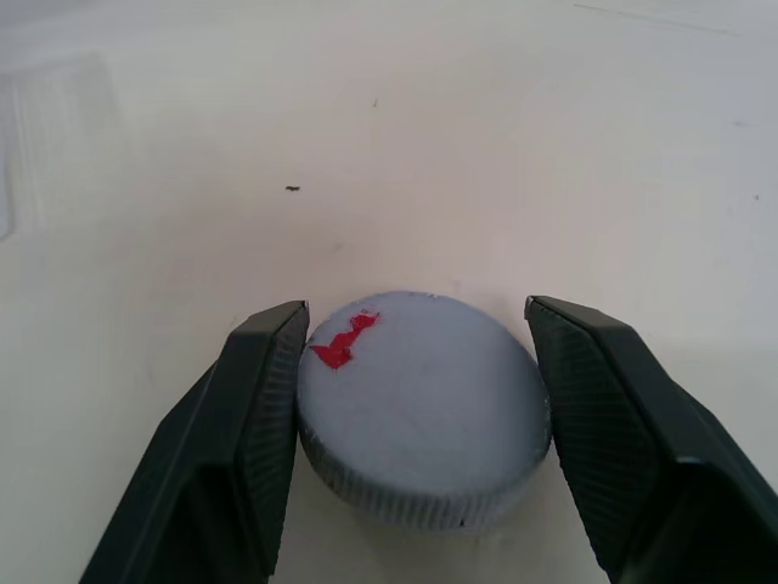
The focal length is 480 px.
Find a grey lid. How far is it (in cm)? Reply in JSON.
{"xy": [419, 421], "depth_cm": 7.8}
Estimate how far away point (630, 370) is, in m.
0.065
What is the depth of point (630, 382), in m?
0.063
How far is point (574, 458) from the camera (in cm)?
7.5
